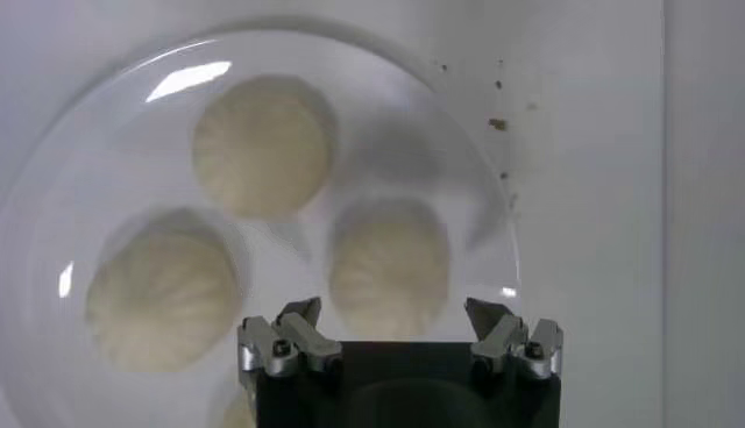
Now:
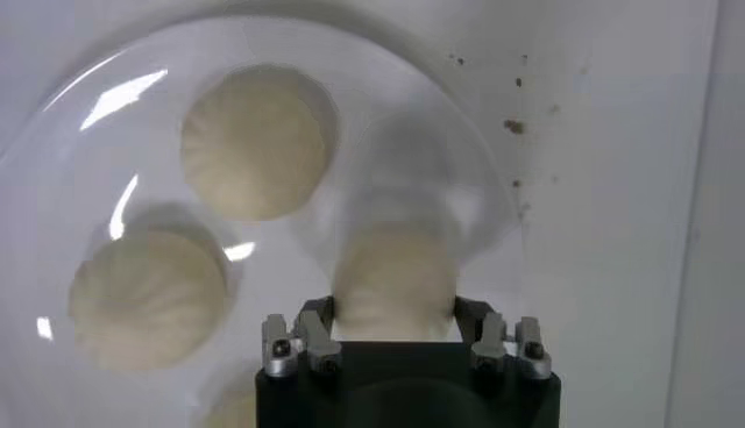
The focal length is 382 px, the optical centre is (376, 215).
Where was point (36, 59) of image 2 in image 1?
[26, 92]
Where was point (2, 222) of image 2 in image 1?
[1, 278]
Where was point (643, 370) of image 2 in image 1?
out of view
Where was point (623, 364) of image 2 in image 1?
[721, 368]
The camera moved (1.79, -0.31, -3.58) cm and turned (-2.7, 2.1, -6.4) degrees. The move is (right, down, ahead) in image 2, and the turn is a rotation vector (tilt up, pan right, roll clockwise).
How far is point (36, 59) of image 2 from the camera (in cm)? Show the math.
In image 1: (26, 92)
Lens distortion: small
Corrected for the turn = (26, 92) rotated by (2.7, -2.1, 6.4) degrees = (10, 26)
Parallax in y = 26 - 59 = -33 px
Pixels from centre = 26 - 215 = -189 px
Depth = (focal length * move down - pixels from centre * move ahead) / parallax = (382 * (-0.31) - (-189) * (-3.58)) / (-33) = (-118.42 - 676.62) / (-33) = -795.04 / (-33) = 24.1 cm
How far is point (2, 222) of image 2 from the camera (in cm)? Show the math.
In image 1: (1, 278)
Lens distortion: small
Corrected for the turn = (1, 278) rotated by (2.7, -2.1, 6.4) degrees = (-30, 217)
Parallax in x = -30 - 2 = -32 px
Pixels from centre = -30 - 376 = -406 px
Depth = (focal length * move right - pixels from centre * move ahead) / parallax = (382 * 1.79 - (-406) * (-3.58)) / (-32) = (683.78 - 1453.48) / (-32) = -769.7 / (-32) = 24.1 cm
